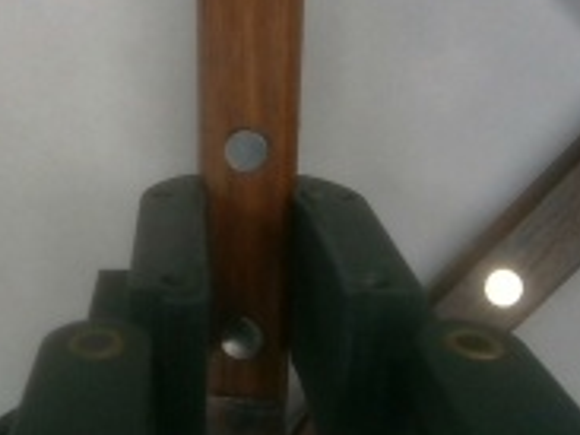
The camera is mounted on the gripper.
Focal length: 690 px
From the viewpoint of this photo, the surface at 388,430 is 7.6 centimetres away.
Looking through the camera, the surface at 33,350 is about 12.2 centimetres away.
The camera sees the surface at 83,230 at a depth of 12.4 centimetres.
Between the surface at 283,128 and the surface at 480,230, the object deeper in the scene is the surface at 480,230.
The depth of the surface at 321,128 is 12.8 centimetres.
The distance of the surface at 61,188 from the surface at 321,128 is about 4.9 centimetres.
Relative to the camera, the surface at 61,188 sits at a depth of 12.3 centimetres.
